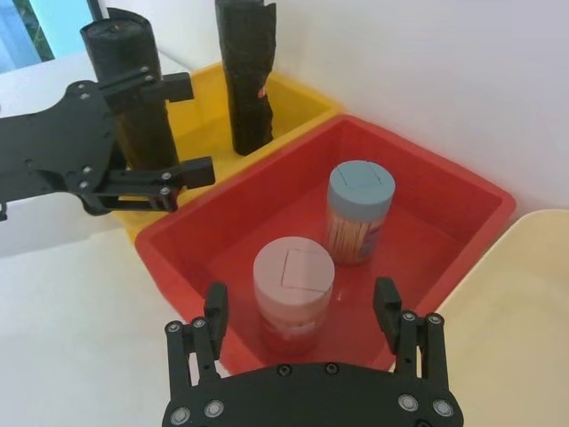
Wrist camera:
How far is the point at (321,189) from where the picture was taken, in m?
0.361 meters

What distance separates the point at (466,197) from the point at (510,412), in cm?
15.7 centimeters

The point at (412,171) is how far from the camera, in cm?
31.3 centimeters

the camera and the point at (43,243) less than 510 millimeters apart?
yes

